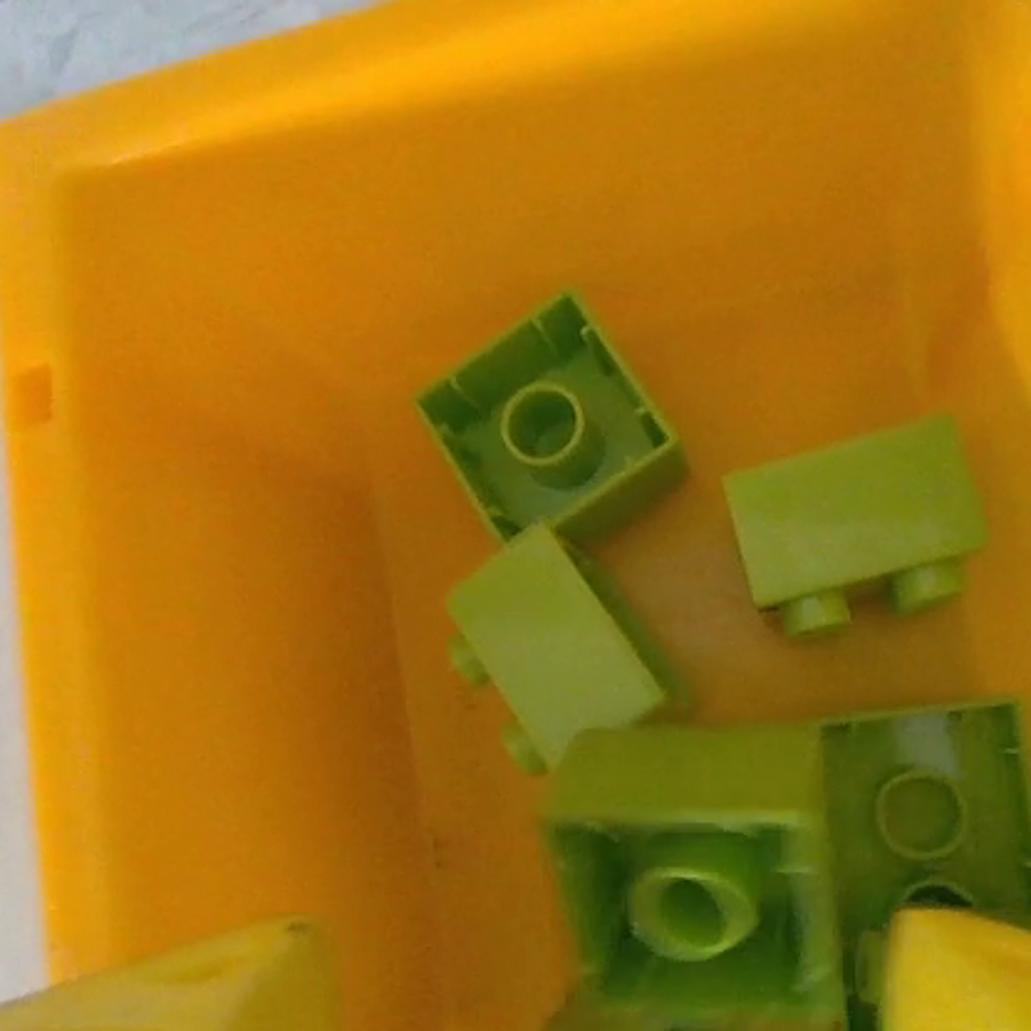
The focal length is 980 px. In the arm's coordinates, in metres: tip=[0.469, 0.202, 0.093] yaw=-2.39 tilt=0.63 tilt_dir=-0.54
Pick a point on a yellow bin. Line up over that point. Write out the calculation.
Yellow bin: pixel (184, 695)
Where the gripper would land: (650, 918)
Gap right in the image ≈ -0.051 m
Gap up in the image ≈ 0.027 m
Image right, in the arm's axes = (cos(yaw), sin(yaw)) = (cos(-2.39), sin(-2.39)) = (-0.731, -0.683)
Image up, in the arm's axes = (-sin(yaw), cos(yaw)) = (0.683, -0.731)
Move = gap right × image right + gap up × image up = -0.051 × (-0.731, -0.683) + 0.027 × (0.683, -0.731) = (0.056, 0.015) m
Target = tip + move = (0.469, 0.202) + (0.056, 0.015) = (0.525, 0.217) m
Length of the move = √(0.056² + 0.015²) = 0.058 m
Lined up to begin with (within 0.02 m)? 0.058 ≥ 0.02, so no
